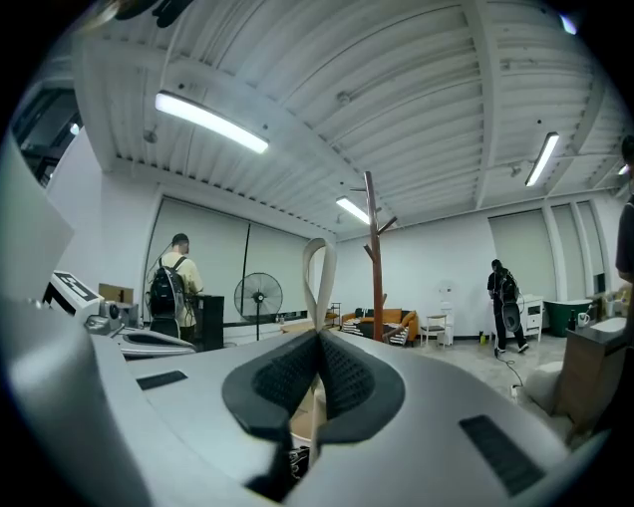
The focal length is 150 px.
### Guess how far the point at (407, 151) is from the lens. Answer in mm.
Depth: 2266 mm.

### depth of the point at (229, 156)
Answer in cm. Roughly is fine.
239 cm from the camera.

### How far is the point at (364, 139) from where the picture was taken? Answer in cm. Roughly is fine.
I'd estimate 215 cm.

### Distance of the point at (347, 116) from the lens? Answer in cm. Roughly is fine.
About 173 cm from the camera.

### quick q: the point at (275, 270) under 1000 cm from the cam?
Yes

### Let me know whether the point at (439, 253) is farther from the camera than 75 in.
Yes

